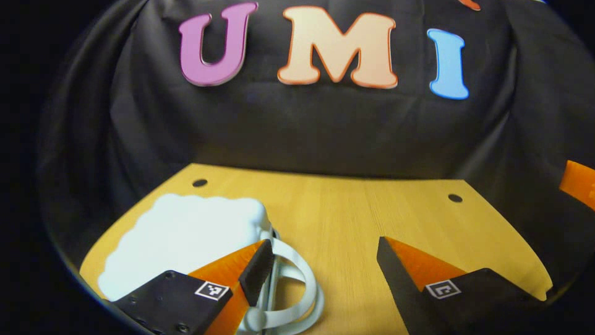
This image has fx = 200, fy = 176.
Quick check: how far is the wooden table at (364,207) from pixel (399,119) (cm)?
31.3 centimetres.
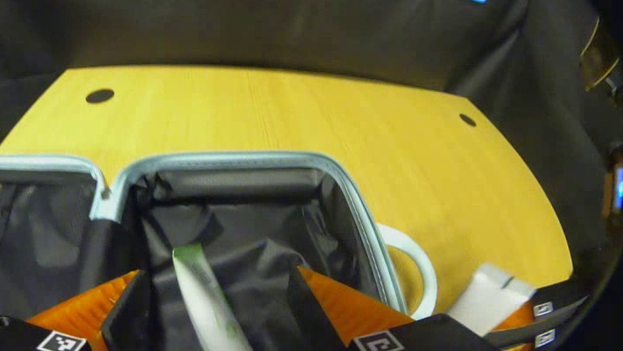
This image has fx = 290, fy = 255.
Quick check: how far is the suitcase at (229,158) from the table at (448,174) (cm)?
41.5 centimetres.
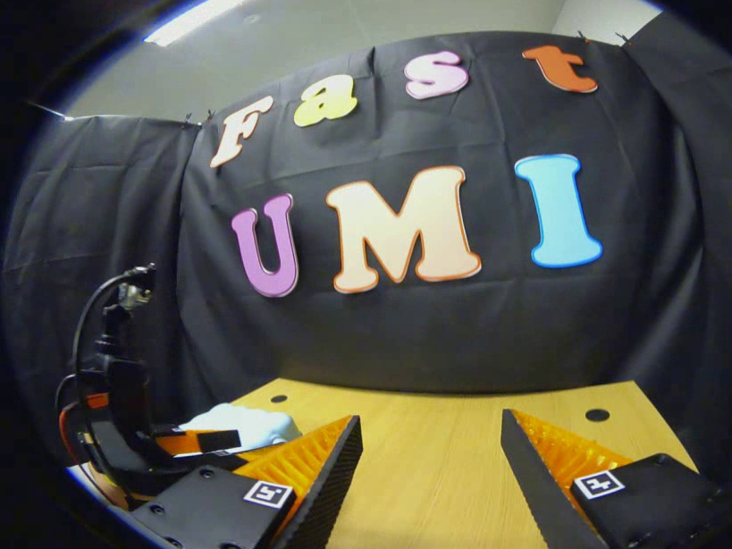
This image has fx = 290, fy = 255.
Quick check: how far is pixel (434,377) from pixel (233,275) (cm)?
74.7 centimetres.
